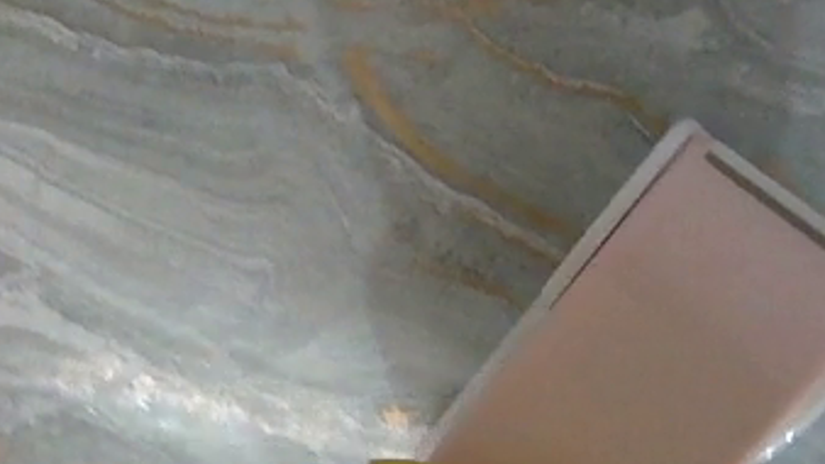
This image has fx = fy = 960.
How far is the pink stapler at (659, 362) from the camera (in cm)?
8.3
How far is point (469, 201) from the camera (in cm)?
12.4
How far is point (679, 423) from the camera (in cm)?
8.6
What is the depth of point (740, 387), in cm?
8.5
